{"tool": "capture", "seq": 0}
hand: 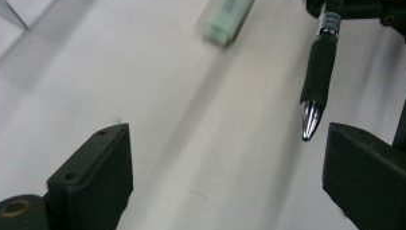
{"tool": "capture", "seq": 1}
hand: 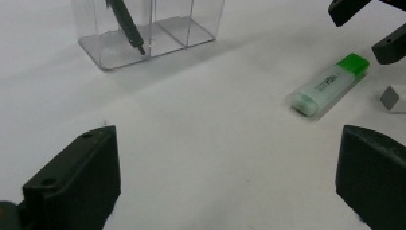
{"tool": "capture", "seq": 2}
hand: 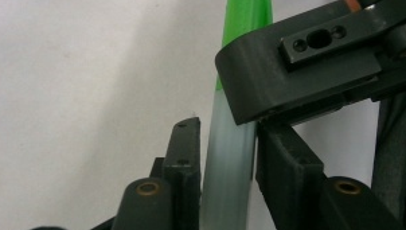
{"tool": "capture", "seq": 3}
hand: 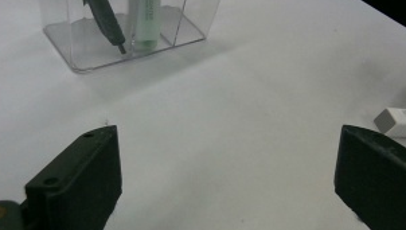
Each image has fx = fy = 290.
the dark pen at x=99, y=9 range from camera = 17.4 cm
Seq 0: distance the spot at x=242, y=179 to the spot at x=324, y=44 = 10.2 cm
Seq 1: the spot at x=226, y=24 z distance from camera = 33.8 cm
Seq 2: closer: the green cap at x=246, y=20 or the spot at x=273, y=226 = the green cap at x=246, y=20
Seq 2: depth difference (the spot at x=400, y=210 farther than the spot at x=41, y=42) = 8.0 cm
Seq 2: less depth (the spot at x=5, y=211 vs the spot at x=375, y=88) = the spot at x=375, y=88
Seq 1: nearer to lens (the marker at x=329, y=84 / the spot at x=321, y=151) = the spot at x=321, y=151
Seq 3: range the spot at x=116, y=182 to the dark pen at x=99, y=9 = 12.1 cm
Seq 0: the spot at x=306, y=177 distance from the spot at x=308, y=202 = 1.8 cm
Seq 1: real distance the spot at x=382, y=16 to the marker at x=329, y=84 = 26.3 cm
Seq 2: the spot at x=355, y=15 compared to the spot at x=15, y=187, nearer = the spot at x=355, y=15
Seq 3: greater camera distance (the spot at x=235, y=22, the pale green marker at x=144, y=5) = the spot at x=235, y=22
